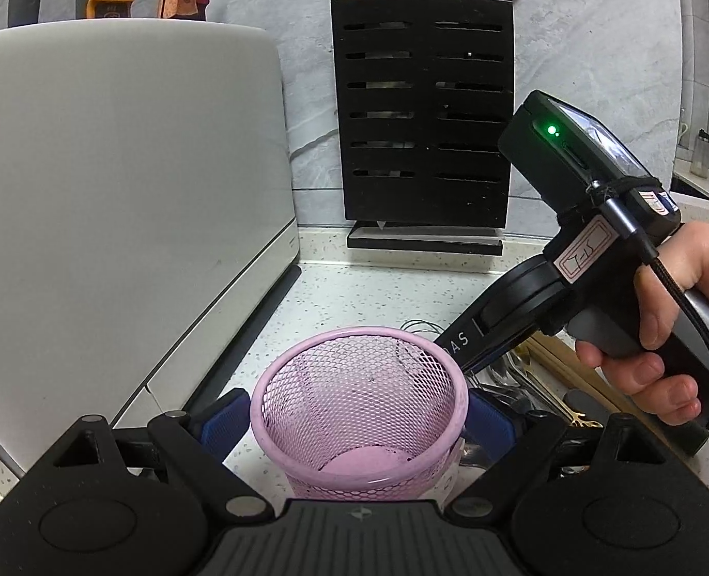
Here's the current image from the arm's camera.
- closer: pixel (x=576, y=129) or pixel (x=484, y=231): pixel (x=576, y=129)
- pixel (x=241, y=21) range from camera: 13.4 inches
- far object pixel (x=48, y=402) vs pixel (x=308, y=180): pixel (x=308, y=180)
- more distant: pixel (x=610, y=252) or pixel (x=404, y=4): pixel (x=404, y=4)
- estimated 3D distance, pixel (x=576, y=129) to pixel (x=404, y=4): 9.1 inches
